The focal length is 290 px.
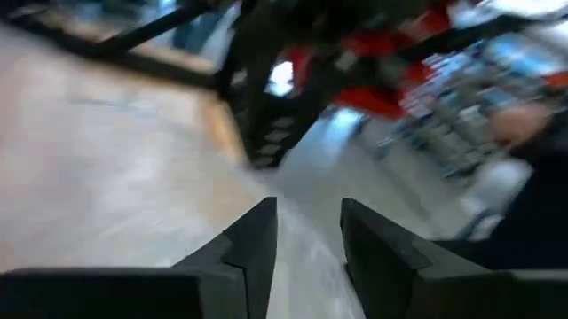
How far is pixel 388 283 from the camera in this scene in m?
0.070

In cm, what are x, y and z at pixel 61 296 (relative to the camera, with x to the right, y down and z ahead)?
(-2.7, 1.6, 3.4)

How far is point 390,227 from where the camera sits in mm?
79

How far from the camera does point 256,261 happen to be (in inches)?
2.50

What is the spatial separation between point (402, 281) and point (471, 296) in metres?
0.020

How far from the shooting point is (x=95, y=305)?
3.4cm

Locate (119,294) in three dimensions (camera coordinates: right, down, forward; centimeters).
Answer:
(-2.0, 1.6, 3.4)

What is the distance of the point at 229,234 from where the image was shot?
7.4 cm

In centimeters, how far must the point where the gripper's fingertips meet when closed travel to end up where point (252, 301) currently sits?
5.4

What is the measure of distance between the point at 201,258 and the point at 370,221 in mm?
48

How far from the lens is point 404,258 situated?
0.064m

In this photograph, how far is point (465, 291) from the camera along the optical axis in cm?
4.5

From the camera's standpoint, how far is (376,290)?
7.7 centimetres

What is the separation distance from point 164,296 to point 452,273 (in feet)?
0.173

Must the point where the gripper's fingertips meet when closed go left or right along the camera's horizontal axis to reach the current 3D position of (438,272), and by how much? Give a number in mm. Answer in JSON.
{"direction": "right", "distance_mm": 20}

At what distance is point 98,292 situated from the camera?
1.33 inches

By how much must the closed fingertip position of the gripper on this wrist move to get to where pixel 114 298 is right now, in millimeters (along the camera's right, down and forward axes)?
(-31, -3, -76)

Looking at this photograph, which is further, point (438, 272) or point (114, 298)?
point (438, 272)

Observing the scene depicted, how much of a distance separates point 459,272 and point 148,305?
0.056 metres

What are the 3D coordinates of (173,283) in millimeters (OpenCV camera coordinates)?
(-13, 14, 34)

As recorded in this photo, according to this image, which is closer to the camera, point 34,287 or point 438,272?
point 34,287

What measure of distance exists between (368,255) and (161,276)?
62 millimetres

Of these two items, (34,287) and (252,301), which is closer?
(34,287)
